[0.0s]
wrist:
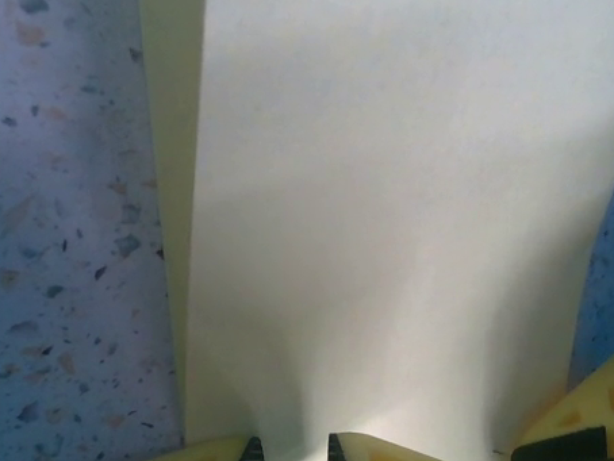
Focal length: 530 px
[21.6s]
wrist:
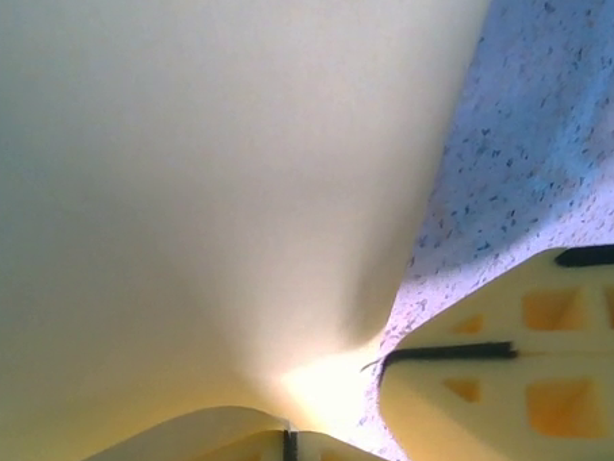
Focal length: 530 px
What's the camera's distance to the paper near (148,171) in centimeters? 7.0
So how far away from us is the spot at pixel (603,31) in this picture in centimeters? 13.1
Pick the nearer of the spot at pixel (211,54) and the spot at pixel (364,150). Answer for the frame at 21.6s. spot at pixel (211,54)
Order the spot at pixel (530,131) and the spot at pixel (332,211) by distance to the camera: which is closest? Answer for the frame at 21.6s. spot at pixel (332,211)
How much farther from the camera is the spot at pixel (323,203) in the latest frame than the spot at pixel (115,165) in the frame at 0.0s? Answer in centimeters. 2.3
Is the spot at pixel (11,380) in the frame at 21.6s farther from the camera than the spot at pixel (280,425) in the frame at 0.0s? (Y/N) N
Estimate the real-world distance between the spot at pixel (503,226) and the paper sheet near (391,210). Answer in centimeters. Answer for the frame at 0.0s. 3.1
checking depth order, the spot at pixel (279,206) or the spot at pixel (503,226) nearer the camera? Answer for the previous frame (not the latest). spot at pixel (279,206)
